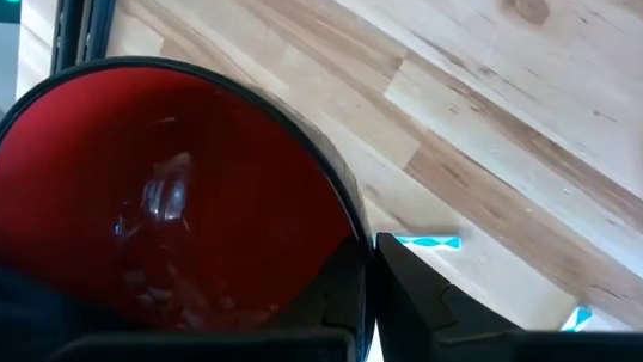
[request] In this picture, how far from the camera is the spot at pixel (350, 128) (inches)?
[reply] 13.4 inches
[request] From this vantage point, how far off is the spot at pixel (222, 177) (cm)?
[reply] 13.6 centimeters
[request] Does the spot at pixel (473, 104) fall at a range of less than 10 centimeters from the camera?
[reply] No
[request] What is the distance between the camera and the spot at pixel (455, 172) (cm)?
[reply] 30.5 centimeters
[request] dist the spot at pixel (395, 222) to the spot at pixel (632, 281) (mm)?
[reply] 180 millimeters
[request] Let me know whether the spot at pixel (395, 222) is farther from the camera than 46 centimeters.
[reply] No
